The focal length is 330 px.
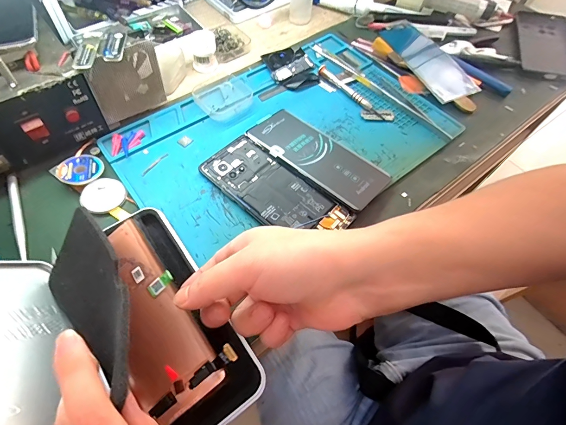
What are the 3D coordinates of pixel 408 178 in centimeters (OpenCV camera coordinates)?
(13.9, -3.8, 37.6)

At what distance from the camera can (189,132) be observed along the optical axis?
39.2 centimetres

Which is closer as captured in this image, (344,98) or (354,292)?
(354,292)

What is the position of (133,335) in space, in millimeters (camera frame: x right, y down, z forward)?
(-118, 97, 254)

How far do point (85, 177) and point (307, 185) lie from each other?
233mm

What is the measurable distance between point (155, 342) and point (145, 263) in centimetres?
6.3

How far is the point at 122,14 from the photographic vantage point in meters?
0.479

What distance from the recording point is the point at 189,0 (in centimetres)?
53.3

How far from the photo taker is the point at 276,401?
0.432m

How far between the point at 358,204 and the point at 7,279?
12.44 inches

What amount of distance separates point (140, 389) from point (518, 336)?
1.719ft

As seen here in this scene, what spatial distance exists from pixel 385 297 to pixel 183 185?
24.4cm

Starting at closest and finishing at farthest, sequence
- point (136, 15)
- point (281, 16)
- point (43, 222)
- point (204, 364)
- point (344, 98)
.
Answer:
1. point (204, 364)
2. point (43, 222)
3. point (344, 98)
4. point (136, 15)
5. point (281, 16)

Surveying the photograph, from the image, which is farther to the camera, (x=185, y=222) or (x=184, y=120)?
(x=184, y=120)

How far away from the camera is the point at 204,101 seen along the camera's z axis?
41.1 centimetres

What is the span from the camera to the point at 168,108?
16.00 inches

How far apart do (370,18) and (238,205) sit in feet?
1.295

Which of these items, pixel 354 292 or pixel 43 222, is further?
pixel 43 222

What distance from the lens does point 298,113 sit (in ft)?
1.372

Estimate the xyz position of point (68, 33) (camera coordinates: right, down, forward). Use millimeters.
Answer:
(-305, -255, 452)

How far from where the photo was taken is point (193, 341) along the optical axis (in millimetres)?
243

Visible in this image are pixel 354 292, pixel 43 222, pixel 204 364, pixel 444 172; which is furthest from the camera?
pixel 444 172

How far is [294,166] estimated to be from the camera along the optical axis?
1.185 feet
